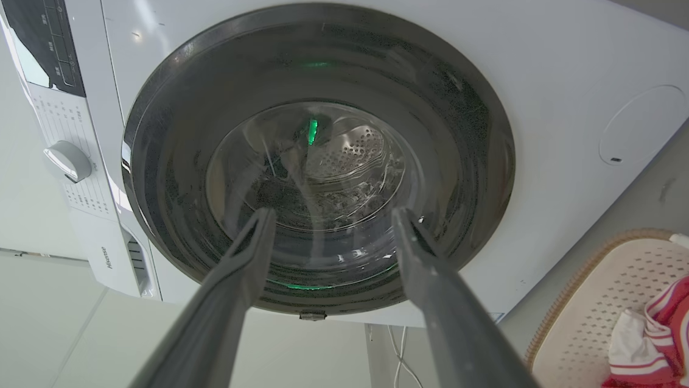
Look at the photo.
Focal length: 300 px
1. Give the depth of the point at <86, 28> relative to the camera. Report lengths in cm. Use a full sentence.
Looking through the camera, the point at <86, 28> is about 30.2 cm away.
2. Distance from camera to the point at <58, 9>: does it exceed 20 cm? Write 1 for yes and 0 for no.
1
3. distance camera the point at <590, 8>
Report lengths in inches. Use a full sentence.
Looking through the camera, the point at <590, 8> is about 12.2 in away.
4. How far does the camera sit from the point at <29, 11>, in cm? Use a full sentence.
The range from the camera to the point at <29, 11> is 29.8 cm.
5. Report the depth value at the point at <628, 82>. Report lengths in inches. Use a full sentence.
The point at <628, 82> appears at a camera distance of 14.3 in.
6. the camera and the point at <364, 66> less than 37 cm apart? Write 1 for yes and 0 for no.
1
